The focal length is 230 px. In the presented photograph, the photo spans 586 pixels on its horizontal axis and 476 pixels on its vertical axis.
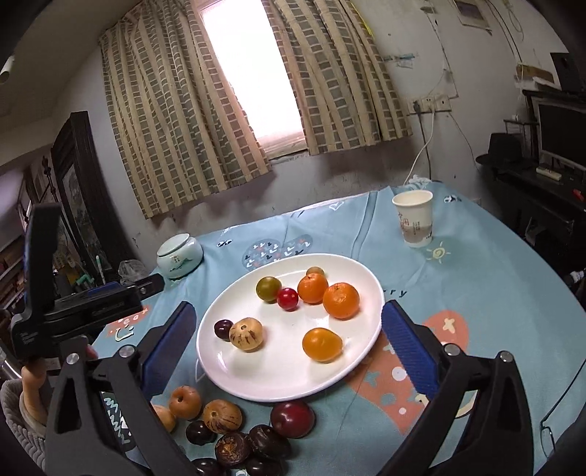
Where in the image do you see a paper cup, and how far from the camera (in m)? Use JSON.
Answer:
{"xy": [412, 218], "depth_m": 0.319}

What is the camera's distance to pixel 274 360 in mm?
244

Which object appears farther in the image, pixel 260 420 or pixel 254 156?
pixel 254 156

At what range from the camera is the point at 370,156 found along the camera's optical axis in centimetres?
98.1

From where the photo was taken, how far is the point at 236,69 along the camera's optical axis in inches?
33.87

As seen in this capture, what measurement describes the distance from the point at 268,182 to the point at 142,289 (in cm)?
101.1

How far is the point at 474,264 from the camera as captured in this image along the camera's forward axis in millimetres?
241

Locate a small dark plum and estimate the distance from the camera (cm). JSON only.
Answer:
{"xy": [223, 328], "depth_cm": 28.7}

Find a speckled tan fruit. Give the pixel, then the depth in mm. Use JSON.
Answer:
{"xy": [246, 333], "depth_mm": 256}

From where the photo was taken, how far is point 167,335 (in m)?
0.078

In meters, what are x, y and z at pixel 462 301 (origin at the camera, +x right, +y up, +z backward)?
(0.212, -0.076, -0.209)

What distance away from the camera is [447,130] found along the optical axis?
830 mm

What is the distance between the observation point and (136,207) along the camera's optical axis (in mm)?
1284

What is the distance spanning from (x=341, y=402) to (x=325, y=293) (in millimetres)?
138

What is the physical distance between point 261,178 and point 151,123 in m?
0.740

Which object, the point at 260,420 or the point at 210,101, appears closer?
the point at 260,420

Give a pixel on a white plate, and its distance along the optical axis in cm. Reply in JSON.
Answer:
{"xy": [226, 369], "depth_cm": 23.9}

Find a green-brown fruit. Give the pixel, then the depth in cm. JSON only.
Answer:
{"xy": [269, 289], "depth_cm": 33.3}

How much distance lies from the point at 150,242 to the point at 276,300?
1430mm

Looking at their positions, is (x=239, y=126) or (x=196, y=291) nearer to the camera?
(x=196, y=291)

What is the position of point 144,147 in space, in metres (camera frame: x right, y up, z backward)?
(-0.812, 0.514, -0.995)

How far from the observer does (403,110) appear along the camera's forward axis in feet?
2.494

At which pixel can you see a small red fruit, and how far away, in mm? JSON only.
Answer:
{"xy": [287, 298], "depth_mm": 308}
